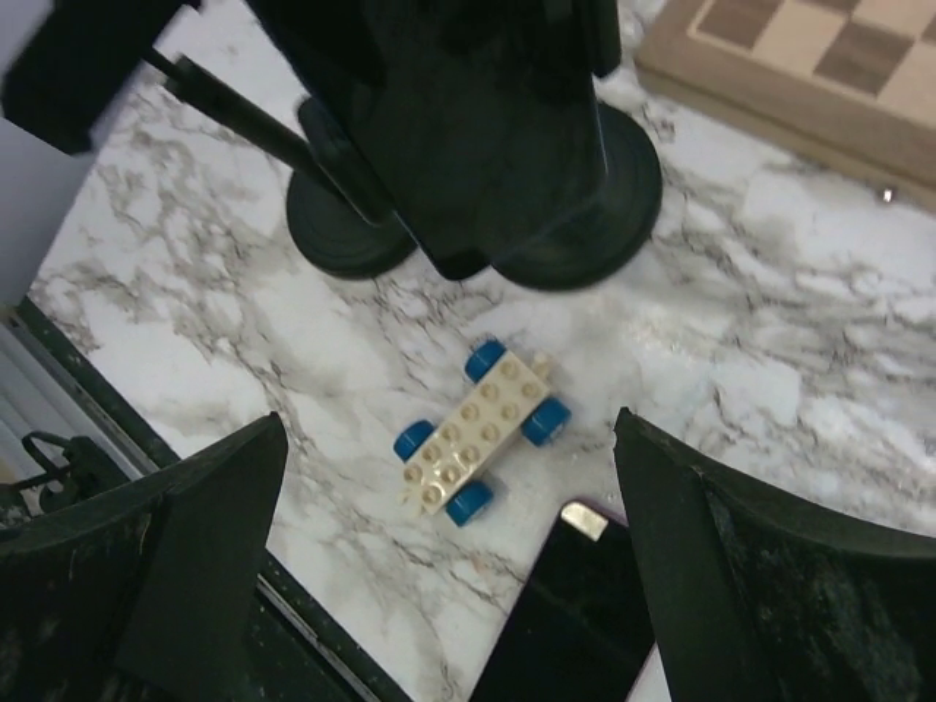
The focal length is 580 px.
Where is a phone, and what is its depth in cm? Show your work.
Location: (576, 636)
Edges: (519, 598), (651, 661)
Span in pixels = √((651 − 519)² + (661 − 598)²) = 146 px
True span ≈ 7.2 cm
Distance = focal length × true span ÷ span in pixels = 580 × 7.2 ÷ 146 = 28.6 cm
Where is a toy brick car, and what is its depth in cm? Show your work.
Location: (446, 457)
Edges: (411, 497), (545, 362)
Span in pixels = √((545 − 411)² + (497 − 362)²) = 190 px
True span ≈ 10.5 cm
Distance = focal length × true span ÷ span in pixels = 580 × 10.5 ÷ 190 = 32.1 cm
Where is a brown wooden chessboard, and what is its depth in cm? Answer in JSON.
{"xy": [829, 79], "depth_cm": 26.7}
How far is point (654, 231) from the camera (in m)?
0.313
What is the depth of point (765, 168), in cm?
29.6
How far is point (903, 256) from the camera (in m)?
0.269
